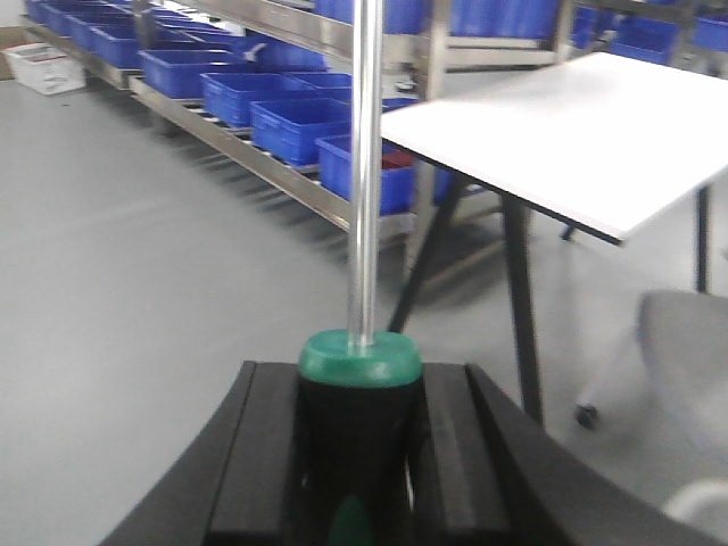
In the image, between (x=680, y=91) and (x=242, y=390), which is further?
(x=680, y=91)

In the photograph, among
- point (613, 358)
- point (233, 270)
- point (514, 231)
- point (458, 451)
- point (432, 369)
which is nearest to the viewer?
point (458, 451)

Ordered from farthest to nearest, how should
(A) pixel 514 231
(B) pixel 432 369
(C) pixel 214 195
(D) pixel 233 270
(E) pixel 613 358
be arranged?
1. (C) pixel 214 195
2. (D) pixel 233 270
3. (E) pixel 613 358
4. (A) pixel 514 231
5. (B) pixel 432 369

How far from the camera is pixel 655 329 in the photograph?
118.4cm

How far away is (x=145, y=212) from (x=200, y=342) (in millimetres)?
920

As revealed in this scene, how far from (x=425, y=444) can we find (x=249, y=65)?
2.892 metres

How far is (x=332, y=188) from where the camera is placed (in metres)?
1.860

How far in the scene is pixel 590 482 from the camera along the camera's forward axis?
74mm

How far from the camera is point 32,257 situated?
6.945 ft

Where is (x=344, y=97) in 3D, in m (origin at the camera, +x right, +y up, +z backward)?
(-0.085, 0.727, -2.595)

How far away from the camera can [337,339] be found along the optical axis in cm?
10.8

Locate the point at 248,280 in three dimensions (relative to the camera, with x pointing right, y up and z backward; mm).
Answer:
(-412, -91, -2037)

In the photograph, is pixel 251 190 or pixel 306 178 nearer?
pixel 306 178

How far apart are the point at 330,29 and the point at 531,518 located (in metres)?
1.599

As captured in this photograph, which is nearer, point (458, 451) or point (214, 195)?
point (458, 451)

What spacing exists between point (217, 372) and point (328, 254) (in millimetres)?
703

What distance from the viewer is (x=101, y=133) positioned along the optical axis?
10.290 ft

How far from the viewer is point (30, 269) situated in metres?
2.054

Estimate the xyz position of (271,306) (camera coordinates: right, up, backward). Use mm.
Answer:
(-311, -175, -1916)

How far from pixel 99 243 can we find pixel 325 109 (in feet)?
3.467

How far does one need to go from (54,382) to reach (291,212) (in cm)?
116.6

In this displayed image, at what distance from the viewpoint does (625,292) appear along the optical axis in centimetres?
201.7

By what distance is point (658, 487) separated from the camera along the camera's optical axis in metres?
1.364
